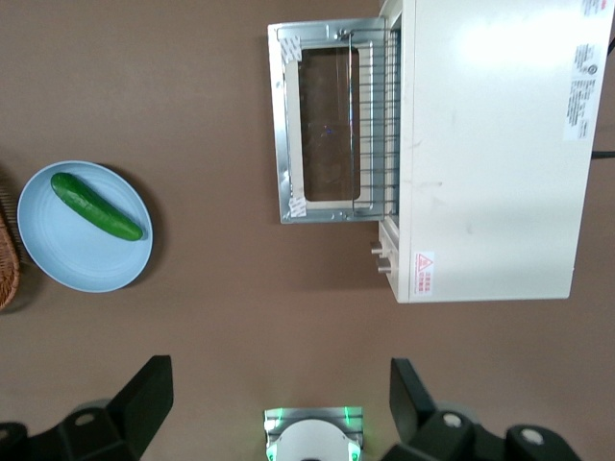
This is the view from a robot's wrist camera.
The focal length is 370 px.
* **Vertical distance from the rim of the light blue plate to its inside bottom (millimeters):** 18
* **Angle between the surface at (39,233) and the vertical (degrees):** 61
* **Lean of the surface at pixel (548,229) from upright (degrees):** 89
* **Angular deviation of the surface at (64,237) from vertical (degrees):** 89
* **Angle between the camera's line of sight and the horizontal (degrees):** 75
